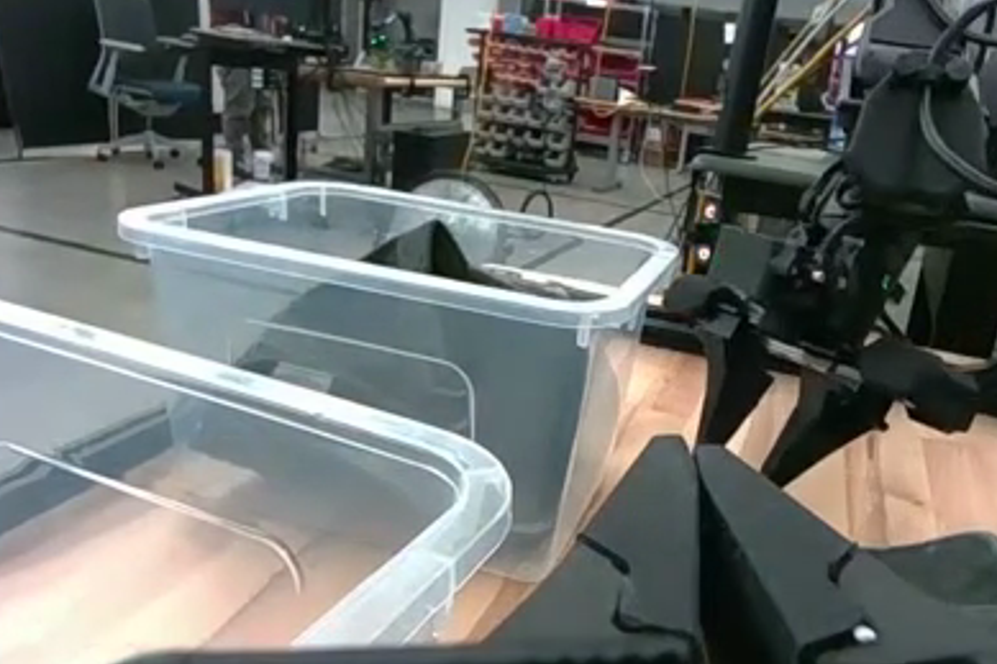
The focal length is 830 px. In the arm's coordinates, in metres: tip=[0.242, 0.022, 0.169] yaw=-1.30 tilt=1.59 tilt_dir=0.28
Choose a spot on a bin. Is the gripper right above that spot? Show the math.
Bin: pixel (495, 362)
Where the gripper would land: below the image
Error right in the image ≈ -0.064 m
Error up in the image ≈ 0.276 m
Image right, in the arm's axes = (cos(yaw), sin(yaw)) = (cos(-1.30), sin(-1.30)) = (0.267, -0.964)
Image up, in the arm's axes = (-sin(yaw), cos(yaw)) = (0.964, 0.267)
Move = error right · image right + error up · image up = -0.064 · (0.267, -0.964) + 0.276 · (0.964, 0.267) = (0.249, 0.135) m
Target = tip + move = (0.242, 0.022) + (0.249, 0.135) = (0.491, 0.157) m
Length of the move = √(0.249² + 0.135²) = 0.283 m
Lined up (within 0.02 m)? 0.283 ≥ 0.02, so no
